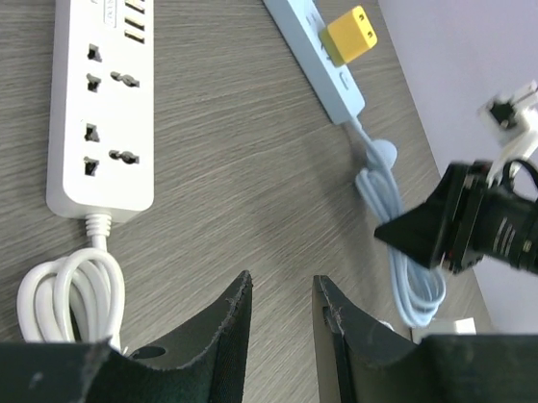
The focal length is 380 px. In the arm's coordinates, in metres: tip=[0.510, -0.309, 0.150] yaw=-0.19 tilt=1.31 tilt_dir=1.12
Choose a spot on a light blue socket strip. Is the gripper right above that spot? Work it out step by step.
Light blue socket strip: pixel (316, 60)
Going straight down, the gripper lands at: (142, 310)
Gap right in the picture ≈ 0.138 m
Gap up in the picture ≈ 0.268 m
Picture right, in the arm's axes = (cos(yaw), sin(yaw)) = (cos(-0.19), sin(-0.19)) = (0.982, -0.189)
Picture up, in the arm's axes = (-sin(yaw), cos(yaw)) = (0.189, 0.982)
Move = gap right × picture right + gap up × picture up = 0.138 × (0.982, -0.189) + 0.268 × (0.189, 0.982) = (0.186, 0.237) m
Goal = tip + move = (0.510, -0.309) + (0.186, 0.237) = (0.696, -0.072) m
Distance to move = √(0.186² + 0.237²) = 0.301 m
Lined up (within 0.02 m)? 0.301 ≥ 0.02, so no
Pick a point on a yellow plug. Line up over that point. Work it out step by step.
Yellow plug: pixel (348, 33)
Going straight down, the gripper lands at: (142, 310)
Gap right in the picture ≈ 0.152 m
Gap up in the picture ≈ 0.289 m
Picture right, in the arm's axes = (cos(yaw), sin(yaw)) = (cos(-0.19), sin(-0.19)) = (0.982, -0.189)
Picture up, in the arm's axes = (-sin(yaw), cos(yaw)) = (0.189, 0.982)
Move = gap right × picture right + gap up × picture up = 0.152 × (0.982, -0.189) + 0.289 × (0.189, 0.982) = (0.204, 0.255) m
Goal = tip + move = (0.510, -0.309) + (0.204, 0.255) = (0.714, -0.054) m
Distance to move = √(0.204² + 0.255²) = 0.327 m
Lined up before the move (within 0.02 m)? 0.327 ≥ 0.02, so no
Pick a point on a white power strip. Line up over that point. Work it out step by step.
White power strip: pixel (100, 96)
Going straight down, the gripper lands at: (142, 310)
Gap right in the picture ≈ -0.055 m
Gap up in the picture ≈ 0.112 m
Picture right, in the arm's axes = (cos(yaw), sin(yaw)) = (cos(-0.19), sin(-0.19)) = (0.982, -0.189)
Picture up, in the arm's axes = (-sin(yaw), cos(yaw)) = (0.189, 0.982)
Move = gap right × picture right + gap up × picture up = -0.055 × (0.982, -0.189) + 0.112 × (0.189, 0.982) = (-0.033, 0.120) m
Goal = tip + move = (0.510, -0.309) + (-0.033, 0.120) = (0.477, -0.189) m
Distance to move = √((-0.033)² + 0.120²) = 0.124 m
Lined up before the move (within 0.02 m)? 0.124 ≥ 0.02, so no
